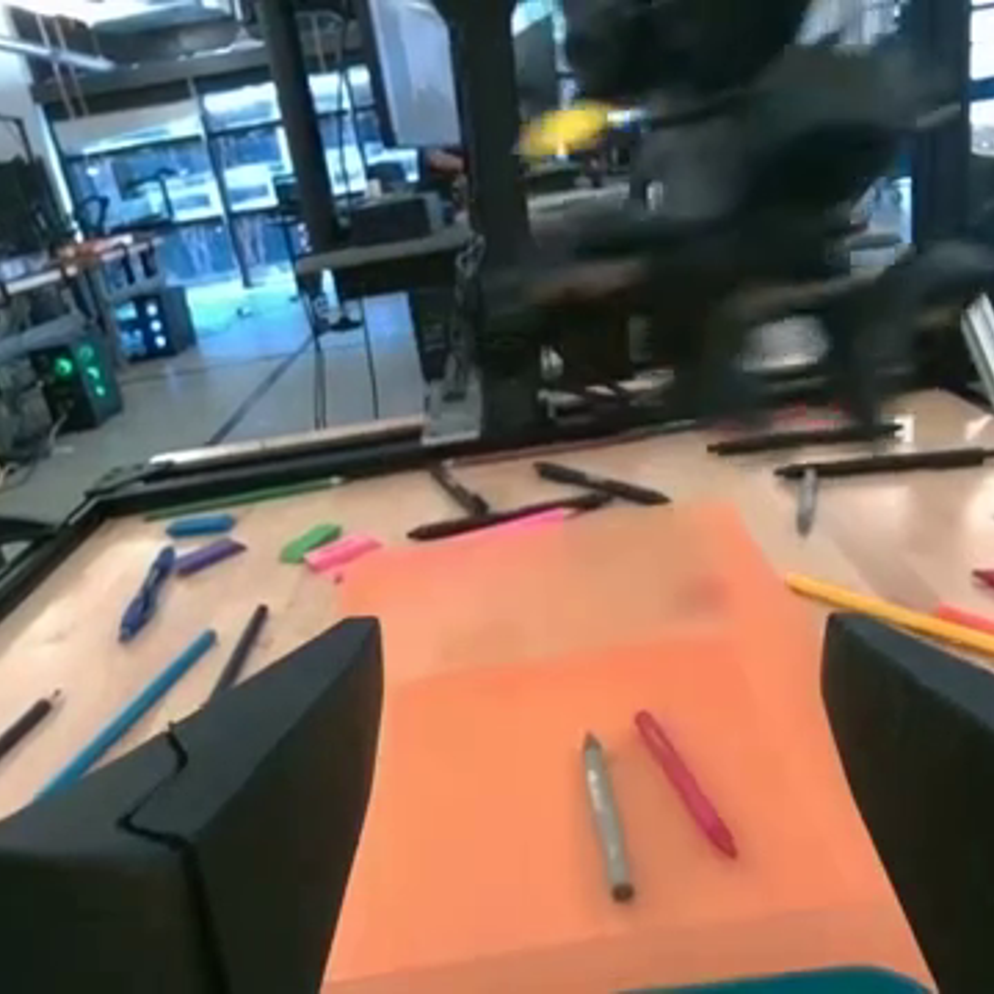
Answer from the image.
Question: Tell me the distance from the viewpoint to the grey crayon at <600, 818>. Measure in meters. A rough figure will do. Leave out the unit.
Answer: 0.34

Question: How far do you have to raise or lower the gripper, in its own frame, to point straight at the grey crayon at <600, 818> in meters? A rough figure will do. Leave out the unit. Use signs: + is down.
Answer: +0.17

